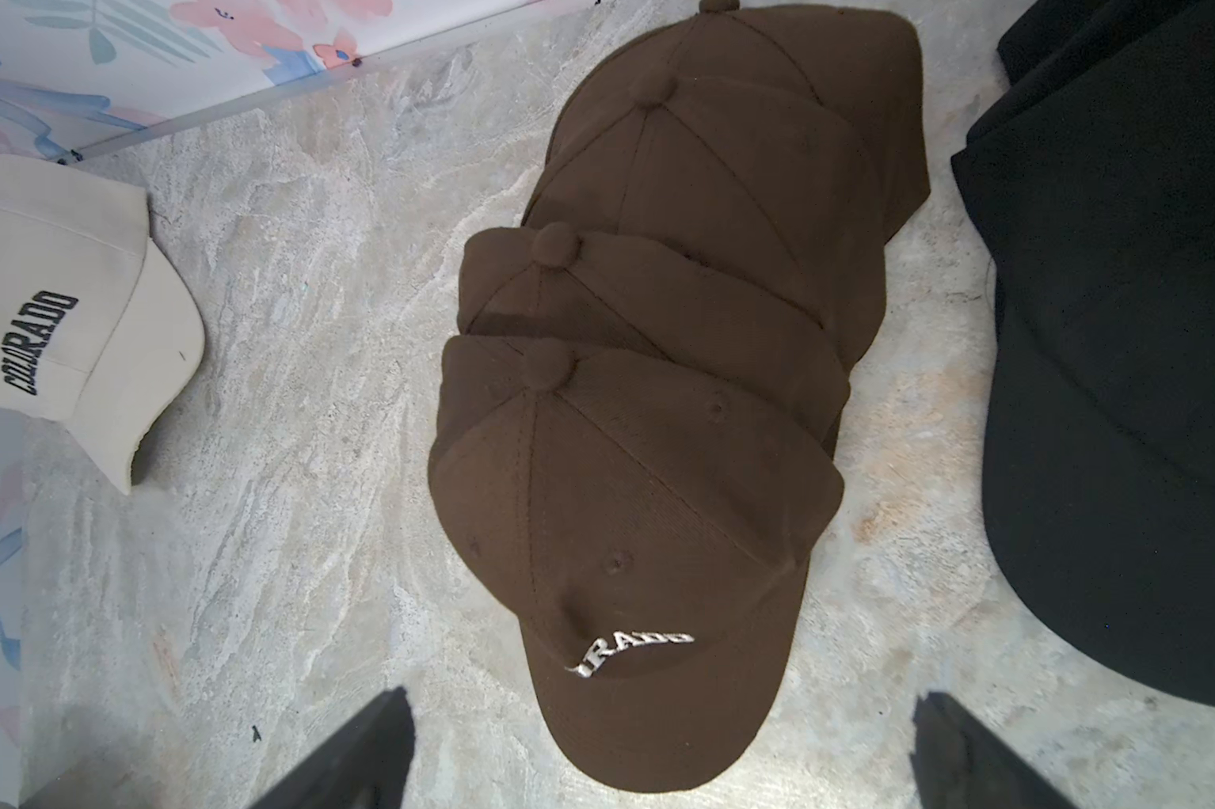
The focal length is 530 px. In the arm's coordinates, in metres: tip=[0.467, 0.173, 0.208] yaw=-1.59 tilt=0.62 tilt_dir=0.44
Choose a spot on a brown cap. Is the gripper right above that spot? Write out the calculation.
Brown cap: at (638, 500)
Spot straight below the gripper: (758, 595)
Error right in the picture: about -0.030 m
Error up in the picture: about 0.032 m
Picture right, in the arm's axes = (cos(yaw), sin(yaw)) = (cos(-1.59), sin(-1.59)) = (-0.019, -1.000)
Picture up, in the arm's axes = (-sin(yaw), cos(yaw)) = (1.000, -0.019)
Move = error right * picture right + error up * picture up = -0.030 * (-0.019, -1.000) + 0.032 * (1.000, -0.019) = (0.033, 0.029) m
New position = tip + move = (0.467, 0.173) + (0.033, 0.029) = (0.500, 0.202) m
Distance to move = sqrt(0.033^2 + 0.029^2) = 0.044 m
Lined up (within 0.02 m)? 0.044 >= 0.02, so no
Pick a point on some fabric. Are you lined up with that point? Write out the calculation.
Fabric: at (1214, 176)
Spot straight below the gripper: (758, 595)
Error right in the picture: about 0.146 m
Error up in the picture: about 0.131 m
Picture right, in the arm's axes = (cos(yaw), sin(yaw)) = (cos(-1.59), sin(-1.59)) = (-0.019, -1.000)
Picture up, in the arm's axes = (-sin(yaw), cos(yaw)) = (1.000, -0.019)
Move = error right * picture right + error up * picture up = 0.146 * (-0.019, -1.000) + 0.131 * (1.000, -0.019) = (0.128, -0.148) m
New position = tip + move = (0.467, 0.173) + (0.128, -0.148) = (0.595, 0.025) m
Distance to move = sqrt(0.128^2 + (-0.148)^2) = 0.196 m
Lined up (within 0.02 m)? 0.196 >= 0.02, so no
